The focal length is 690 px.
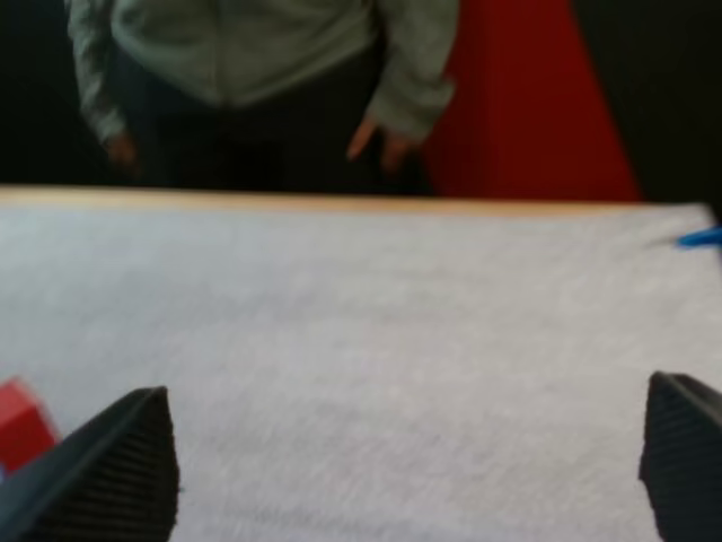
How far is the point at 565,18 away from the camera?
3.047ft

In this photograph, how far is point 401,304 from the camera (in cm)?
63.8

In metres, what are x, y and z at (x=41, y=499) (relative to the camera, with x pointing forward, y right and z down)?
(0.070, -0.033, 0.022)

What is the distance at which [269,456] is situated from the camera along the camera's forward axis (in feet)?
1.61

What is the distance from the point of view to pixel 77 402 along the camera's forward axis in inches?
21.94

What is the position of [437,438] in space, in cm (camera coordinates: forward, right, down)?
(49.1, 4.8, 11.2)

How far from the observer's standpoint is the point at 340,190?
0.98m

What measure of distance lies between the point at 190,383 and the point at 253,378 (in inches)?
2.07

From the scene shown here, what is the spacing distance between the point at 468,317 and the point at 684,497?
0.52 meters

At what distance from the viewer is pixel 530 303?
62.0 cm

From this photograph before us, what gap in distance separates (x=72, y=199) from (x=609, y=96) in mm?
747

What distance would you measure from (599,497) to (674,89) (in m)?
0.71

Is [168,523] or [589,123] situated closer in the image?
[168,523]

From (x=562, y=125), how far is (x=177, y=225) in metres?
0.56

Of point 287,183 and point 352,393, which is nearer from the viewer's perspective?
point 352,393

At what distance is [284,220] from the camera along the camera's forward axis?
2.639ft

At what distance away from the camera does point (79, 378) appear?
1.915 feet

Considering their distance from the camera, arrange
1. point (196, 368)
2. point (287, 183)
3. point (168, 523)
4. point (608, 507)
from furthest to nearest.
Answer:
point (287, 183) → point (196, 368) → point (608, 507) → point (168, 523)

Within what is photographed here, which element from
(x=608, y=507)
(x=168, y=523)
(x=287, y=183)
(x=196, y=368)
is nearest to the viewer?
(x=168, y=523)

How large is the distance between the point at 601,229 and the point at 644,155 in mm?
349

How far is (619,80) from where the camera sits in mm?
963

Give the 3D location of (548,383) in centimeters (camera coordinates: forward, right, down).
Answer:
(52.9, 13.8, 7.8)

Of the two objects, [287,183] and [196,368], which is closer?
[196,368]
